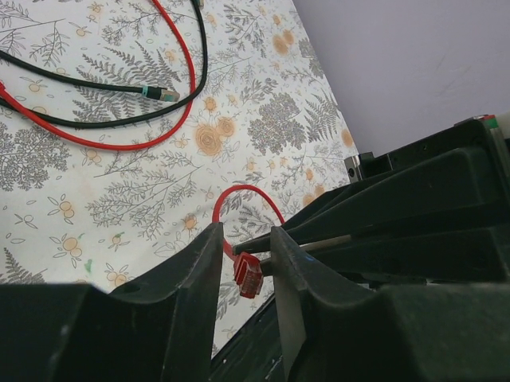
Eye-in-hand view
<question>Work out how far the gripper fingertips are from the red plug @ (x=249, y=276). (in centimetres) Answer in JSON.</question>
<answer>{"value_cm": 2.2}</answer>
